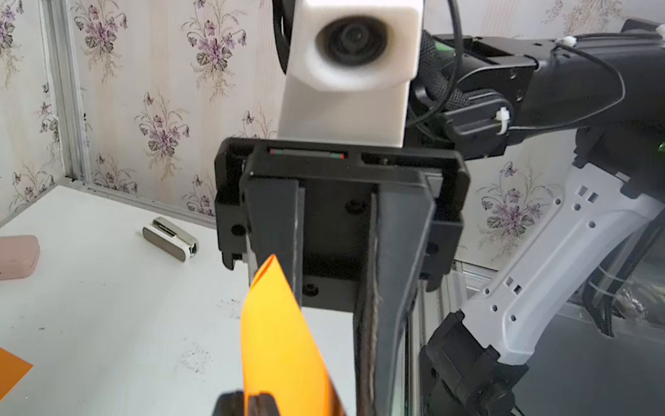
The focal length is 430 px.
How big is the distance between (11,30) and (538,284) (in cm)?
85.3

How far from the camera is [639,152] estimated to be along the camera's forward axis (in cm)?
39.9

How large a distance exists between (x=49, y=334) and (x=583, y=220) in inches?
25.17

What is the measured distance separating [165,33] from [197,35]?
64mm

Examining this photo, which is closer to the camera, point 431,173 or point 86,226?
point 431,173

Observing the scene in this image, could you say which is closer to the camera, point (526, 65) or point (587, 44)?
point (526, 65)

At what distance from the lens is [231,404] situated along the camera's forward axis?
8.9 centimetres

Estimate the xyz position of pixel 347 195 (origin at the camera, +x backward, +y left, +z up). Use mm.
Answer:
(-174, -4, 5)

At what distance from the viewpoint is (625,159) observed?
1.338 feet

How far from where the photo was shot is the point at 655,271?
2.776 feet

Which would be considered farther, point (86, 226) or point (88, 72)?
point (88, 72)

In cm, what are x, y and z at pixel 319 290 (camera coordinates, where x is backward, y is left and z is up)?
(-19.0, 0.8, -3.3)

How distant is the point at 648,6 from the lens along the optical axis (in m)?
0.63

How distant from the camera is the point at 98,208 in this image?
0.77m

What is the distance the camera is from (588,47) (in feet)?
1.04

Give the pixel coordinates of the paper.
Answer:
(292, 383)

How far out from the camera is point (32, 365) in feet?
1.66

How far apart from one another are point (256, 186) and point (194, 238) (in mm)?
598
